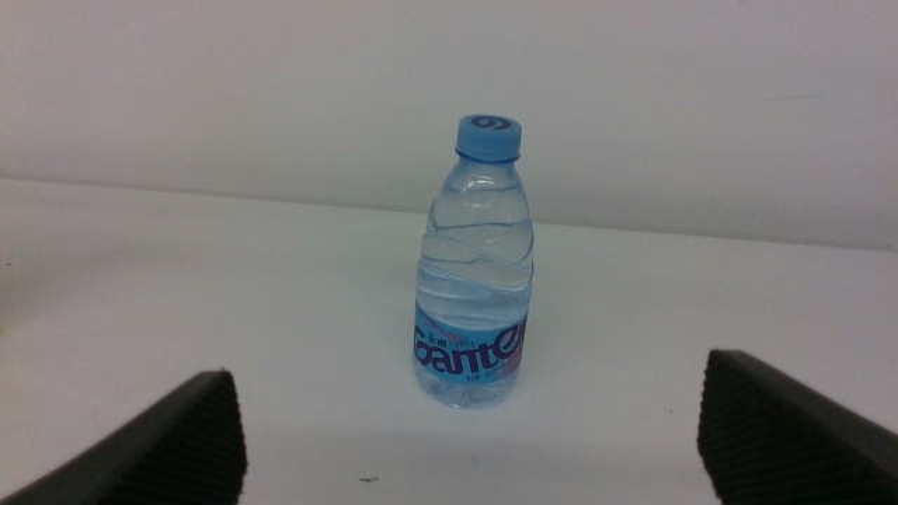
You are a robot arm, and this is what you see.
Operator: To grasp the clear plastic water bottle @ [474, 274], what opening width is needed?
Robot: 2.4 inches
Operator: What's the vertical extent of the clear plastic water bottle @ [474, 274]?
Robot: 6.8 inches
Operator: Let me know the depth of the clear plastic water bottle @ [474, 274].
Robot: 13.1 inches
